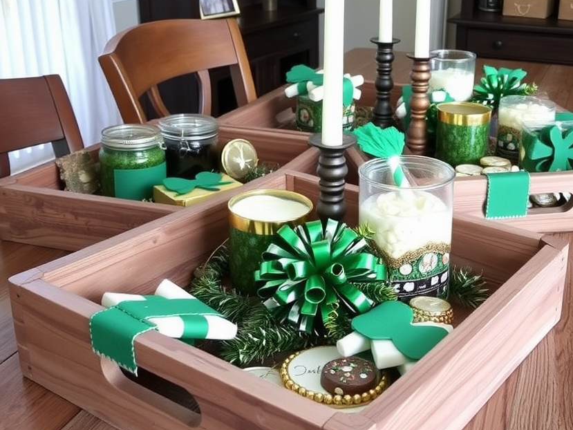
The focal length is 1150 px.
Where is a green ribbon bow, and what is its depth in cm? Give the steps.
Pixel: (316, 272)
Endpoints: (258, 292), (373, 255)
Size in pixels = √((373 - 258)² + (292 - 255)²) = 121 px
Physical size ≈ 11.8 cm
Distance = focal length · physical size / size in pixels = 1150 · 11.8 / 121 = 112.1 cm
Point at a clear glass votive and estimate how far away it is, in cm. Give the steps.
Pixel: (410, 221)
Endpoints: (397, 157), (426, 295)
Size in pixels = √((426 - 397)² + (295 - 157)²) = 141 px
Physical size ≈ 14.3 cm
Distance = focal length · physical size / size in pixels = 1150 · 14.3 / 141 = 116.6 cm
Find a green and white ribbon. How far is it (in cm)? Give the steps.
Pixel: (155, 317)
Endpoints: (90, 329), (231, 321)
Size in pixels = √((231 - 90)² + (329 - 321)²) = 141 px
Physical size ≈ 12.9 cm
Distance = focal length · physical size / size in pixels = 1150 · 12.9 / 141 = 105.2 cm
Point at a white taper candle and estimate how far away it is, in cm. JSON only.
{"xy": [332, 54], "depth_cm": 115.6}
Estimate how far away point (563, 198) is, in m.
1.486
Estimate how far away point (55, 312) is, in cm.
106.1
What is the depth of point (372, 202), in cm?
118.5
